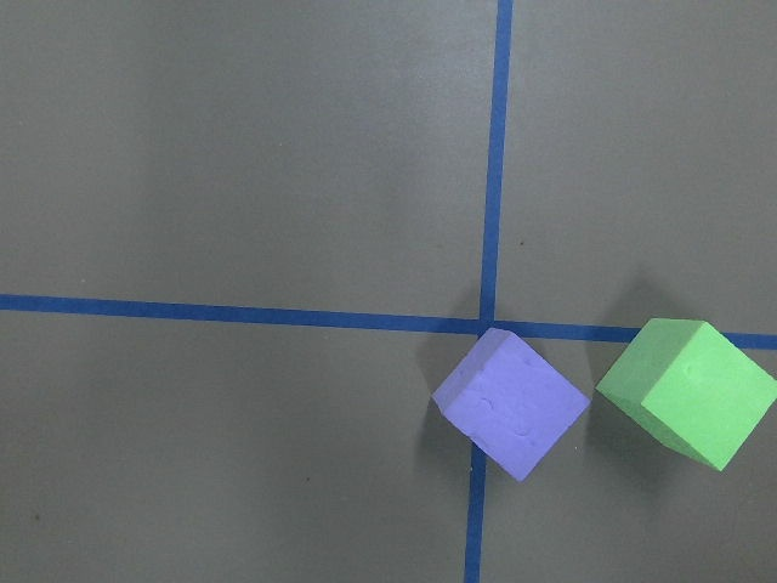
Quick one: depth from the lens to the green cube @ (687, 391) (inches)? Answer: Roughly 12.2in.
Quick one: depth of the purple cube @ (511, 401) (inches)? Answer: Roughly 12.1in.
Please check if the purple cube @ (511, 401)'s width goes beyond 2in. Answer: yes
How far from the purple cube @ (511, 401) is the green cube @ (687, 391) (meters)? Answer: Looks like 0.099m.
